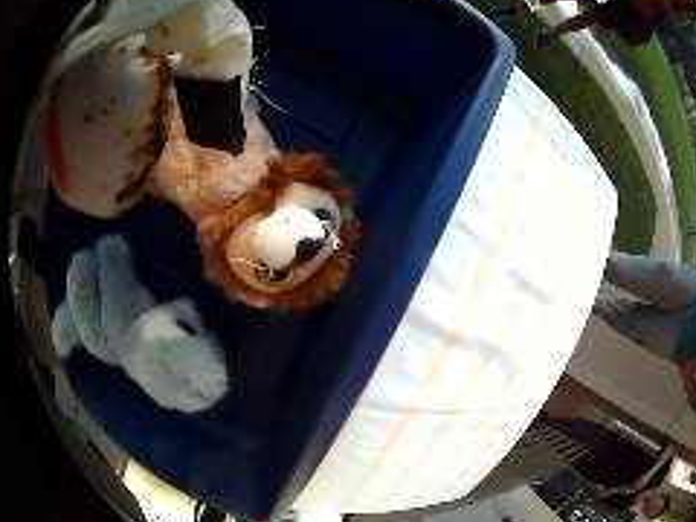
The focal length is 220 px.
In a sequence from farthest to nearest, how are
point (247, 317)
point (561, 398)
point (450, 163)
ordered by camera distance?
point (561, 398), point (247, 317), point (450, 163)

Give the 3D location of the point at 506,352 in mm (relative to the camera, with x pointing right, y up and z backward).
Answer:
(176, -116, -205)

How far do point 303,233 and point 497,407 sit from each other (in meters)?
0.336

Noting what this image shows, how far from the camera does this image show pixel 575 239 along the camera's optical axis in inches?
7.26

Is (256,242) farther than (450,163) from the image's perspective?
Yes

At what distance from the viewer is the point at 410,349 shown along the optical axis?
0.623ft

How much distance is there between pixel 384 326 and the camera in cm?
7.6

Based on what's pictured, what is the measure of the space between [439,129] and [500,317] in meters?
0.205

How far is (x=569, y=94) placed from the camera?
0.731 meters

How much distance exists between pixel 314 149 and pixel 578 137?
13.45 inches

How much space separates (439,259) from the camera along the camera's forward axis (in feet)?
0.572

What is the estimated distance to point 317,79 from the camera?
0.427 ft

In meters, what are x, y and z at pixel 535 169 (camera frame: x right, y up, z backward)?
(0.195, 0.094, -0.162)

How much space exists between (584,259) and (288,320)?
1.236 feet

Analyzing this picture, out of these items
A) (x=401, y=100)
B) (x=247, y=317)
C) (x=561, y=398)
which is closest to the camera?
(x=401, y=100)

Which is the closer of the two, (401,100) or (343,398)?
(343,398)

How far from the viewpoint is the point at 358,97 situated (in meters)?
0.134

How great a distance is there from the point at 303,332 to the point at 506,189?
0.222 metres

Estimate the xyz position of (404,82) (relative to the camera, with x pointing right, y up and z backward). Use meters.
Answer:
(0.032, 0.121, -0.115)

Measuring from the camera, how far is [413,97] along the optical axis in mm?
125

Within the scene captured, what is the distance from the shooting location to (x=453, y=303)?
0.184 meters

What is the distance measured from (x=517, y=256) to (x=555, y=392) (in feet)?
7.019

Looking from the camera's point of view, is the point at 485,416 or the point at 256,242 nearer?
the point at 256,242
